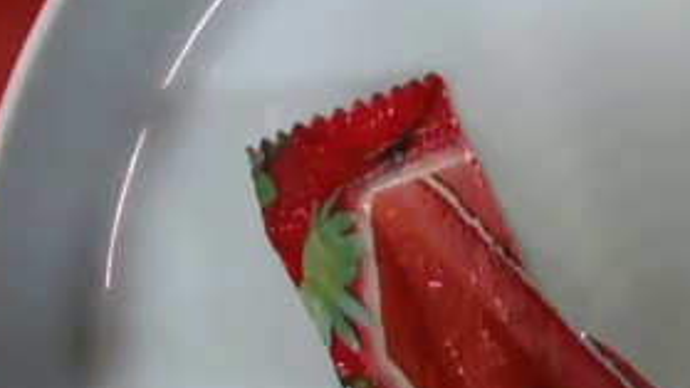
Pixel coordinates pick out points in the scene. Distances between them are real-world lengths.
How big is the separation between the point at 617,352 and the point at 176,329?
2.59 inches

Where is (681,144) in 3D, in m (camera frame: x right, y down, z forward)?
(0.053, -0.008, 0.121)

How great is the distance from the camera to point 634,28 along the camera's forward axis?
119mm

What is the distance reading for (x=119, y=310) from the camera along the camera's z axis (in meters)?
0.115

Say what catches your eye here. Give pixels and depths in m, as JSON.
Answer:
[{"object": "plate", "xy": [681, 43], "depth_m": 0.119}, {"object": "wrapper", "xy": [483, 362], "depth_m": 0.108}]

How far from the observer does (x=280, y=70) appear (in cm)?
11.4

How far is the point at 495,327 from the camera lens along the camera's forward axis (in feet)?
0.354

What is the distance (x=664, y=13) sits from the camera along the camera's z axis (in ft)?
0.389

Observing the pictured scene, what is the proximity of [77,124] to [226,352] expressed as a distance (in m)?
0.036

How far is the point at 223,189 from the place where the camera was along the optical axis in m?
0.115

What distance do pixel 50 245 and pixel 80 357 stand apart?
16 millimetres

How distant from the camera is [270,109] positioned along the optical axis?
0.114 meters

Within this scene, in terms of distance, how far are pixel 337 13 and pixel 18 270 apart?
52mm

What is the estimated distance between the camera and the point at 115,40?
0.104 m

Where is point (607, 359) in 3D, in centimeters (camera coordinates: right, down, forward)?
(3.8, 2.4, 11.1)
